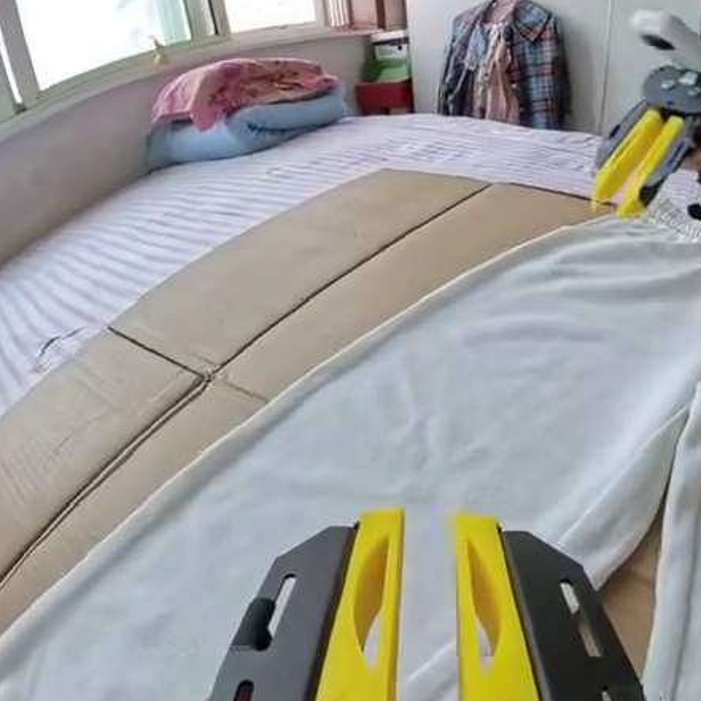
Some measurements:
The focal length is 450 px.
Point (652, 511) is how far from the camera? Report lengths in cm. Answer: It's 33.8cm away.
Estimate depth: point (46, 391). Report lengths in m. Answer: I'd say 0.723m.
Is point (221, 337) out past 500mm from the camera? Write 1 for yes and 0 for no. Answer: 1
